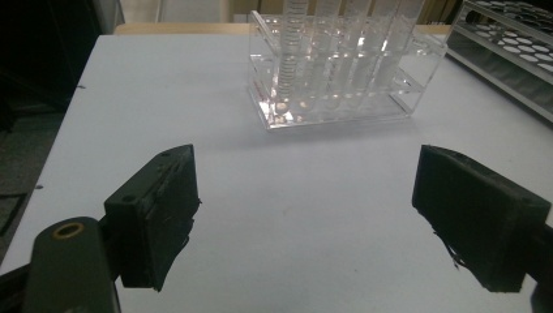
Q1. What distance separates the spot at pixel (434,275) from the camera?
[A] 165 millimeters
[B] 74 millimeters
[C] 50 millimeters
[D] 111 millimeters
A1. A

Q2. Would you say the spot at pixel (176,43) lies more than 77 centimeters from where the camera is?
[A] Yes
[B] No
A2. B

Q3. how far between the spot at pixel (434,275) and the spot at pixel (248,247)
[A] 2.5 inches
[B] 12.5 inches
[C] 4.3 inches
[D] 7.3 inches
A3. C

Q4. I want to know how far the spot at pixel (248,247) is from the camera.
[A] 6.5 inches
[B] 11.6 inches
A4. A

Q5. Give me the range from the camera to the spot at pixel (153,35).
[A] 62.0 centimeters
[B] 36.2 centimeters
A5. B

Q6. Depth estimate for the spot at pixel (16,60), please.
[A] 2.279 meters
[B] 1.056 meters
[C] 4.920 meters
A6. B

